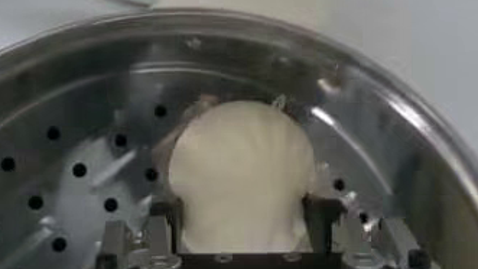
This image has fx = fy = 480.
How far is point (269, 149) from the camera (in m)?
0.234
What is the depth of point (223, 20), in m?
0.215
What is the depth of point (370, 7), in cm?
45.8
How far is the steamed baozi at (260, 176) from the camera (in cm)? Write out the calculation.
True span ≈ 7.6 cm
Opposite edges: (168, 176), (318, 176)
Apparent span = 318 − 168 = 150 px
Distance = focal length × true span ÷ apparent span = 480 × 7.6 ÷ 150 = 24.3 cm
